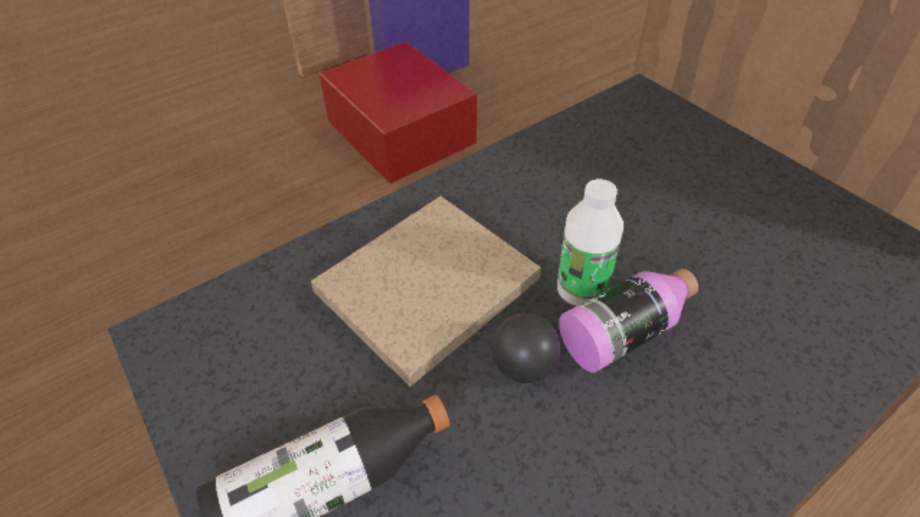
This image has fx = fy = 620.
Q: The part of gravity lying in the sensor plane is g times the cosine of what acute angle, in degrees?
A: 49
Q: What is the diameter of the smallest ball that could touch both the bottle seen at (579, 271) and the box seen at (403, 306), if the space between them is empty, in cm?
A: 2
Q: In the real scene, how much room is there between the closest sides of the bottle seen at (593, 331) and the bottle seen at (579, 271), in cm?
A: 1
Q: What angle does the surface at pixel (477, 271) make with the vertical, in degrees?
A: 90
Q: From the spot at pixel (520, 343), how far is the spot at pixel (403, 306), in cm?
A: 15
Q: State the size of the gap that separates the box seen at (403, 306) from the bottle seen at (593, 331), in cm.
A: 7
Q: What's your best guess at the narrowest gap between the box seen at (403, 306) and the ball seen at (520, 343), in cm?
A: 3
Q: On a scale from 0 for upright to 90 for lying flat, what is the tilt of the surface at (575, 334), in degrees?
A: 0
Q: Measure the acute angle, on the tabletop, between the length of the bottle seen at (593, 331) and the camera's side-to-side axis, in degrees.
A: 31
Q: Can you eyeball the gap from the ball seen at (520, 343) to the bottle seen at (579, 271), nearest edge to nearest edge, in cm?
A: 6
